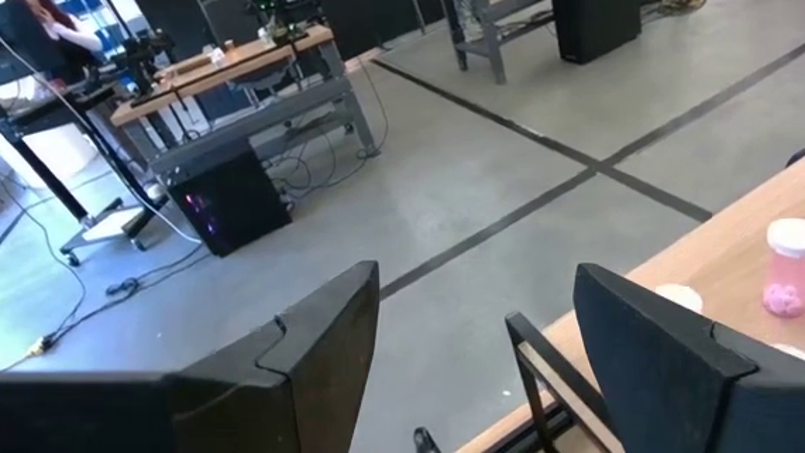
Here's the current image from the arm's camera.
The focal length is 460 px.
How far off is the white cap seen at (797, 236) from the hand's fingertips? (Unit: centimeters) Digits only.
24.5
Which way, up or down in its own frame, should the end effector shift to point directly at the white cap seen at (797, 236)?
down
